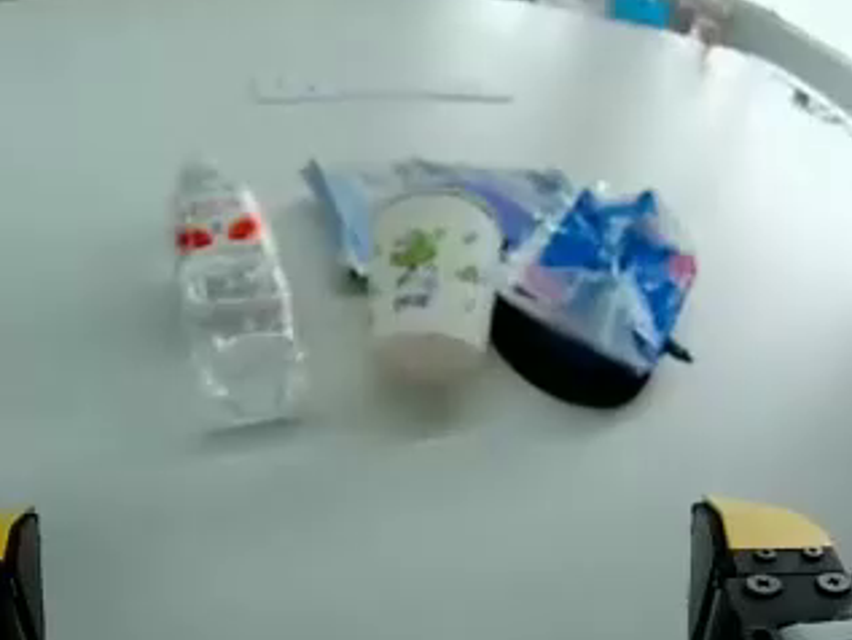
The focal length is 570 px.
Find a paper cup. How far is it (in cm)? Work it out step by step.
Pixel: (434, 240)
Opposite edges: (369, 287), (493, 287)
Apparent size = 493 - 369 = 124 px
Actual size: about 5.8 cm
Distance from the camera = focal length * actual size / apparent size = 570 * 5.8 / 124 = 26.7 cm
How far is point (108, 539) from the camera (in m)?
0.200
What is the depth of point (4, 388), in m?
0.246
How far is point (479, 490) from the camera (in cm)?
24.0
